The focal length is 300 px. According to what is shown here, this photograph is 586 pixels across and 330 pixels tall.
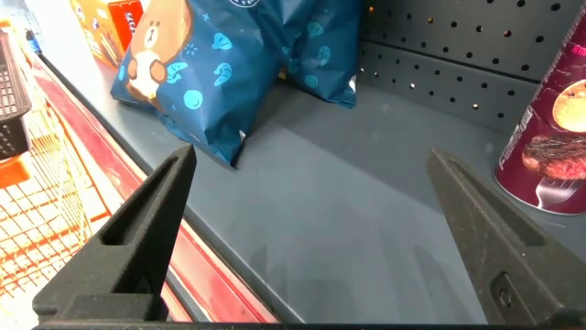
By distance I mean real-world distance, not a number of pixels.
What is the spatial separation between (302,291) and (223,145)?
0.148 meters

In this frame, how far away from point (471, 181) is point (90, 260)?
4.47 inches

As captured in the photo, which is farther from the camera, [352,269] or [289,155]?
[289,155]

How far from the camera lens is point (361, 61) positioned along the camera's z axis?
363 mm

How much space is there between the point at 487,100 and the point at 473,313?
0.221 metres

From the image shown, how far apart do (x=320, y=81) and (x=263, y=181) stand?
15.9cm

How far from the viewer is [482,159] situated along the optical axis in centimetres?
26.0

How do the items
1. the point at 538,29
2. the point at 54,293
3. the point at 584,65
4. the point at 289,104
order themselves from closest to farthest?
1. the point at 54,293
2. the point at 584,65
3. the point at 538,29
4. the point at 289,104

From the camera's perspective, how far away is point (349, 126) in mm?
305

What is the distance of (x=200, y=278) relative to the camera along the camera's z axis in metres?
0.193

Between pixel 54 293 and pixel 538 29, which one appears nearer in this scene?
pixel 54 293

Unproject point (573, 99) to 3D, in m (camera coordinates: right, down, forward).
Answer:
(0.160, -0.038, 0.168)

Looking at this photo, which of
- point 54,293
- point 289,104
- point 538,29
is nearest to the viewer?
point 54,293

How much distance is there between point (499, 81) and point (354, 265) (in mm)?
237

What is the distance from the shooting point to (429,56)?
0.315 meters

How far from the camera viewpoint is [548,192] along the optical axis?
0.202 metres

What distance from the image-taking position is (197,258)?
196 millimetres

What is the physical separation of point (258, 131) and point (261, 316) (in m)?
0.179

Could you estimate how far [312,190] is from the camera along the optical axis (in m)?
0.236

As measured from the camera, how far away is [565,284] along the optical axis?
0.217 ft

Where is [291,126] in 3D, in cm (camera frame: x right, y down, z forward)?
(0.0, -4.0, 30.5)

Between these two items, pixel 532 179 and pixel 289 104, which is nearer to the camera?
pixel 532 179

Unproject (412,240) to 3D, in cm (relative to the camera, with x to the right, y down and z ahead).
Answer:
(8.0, 4.9, 19.8)
